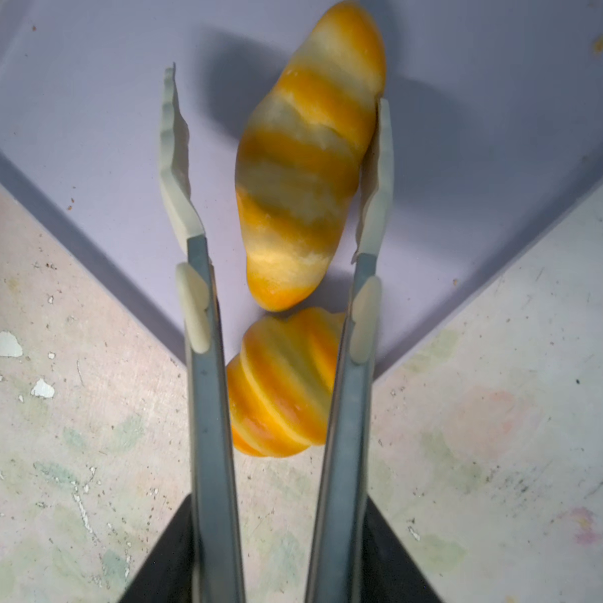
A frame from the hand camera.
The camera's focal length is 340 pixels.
What's the left-right and up-down distance between where the gripper is pointing and the striped roll located at (303, 167)? Give it in mm. A rough figure will do. Return JSON. Use signs: + is left and up.
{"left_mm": -15, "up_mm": 76}
Are the gripper fingertips closer than 400 mm to the lavender tray located at (73, 104)? Return JSON.
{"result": true}
What's the forward offset of the striped roll located at (303, 167) from the fingertips along the tool axis? Give it in mm. A rough figure will do. Return JSON.
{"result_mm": 85}
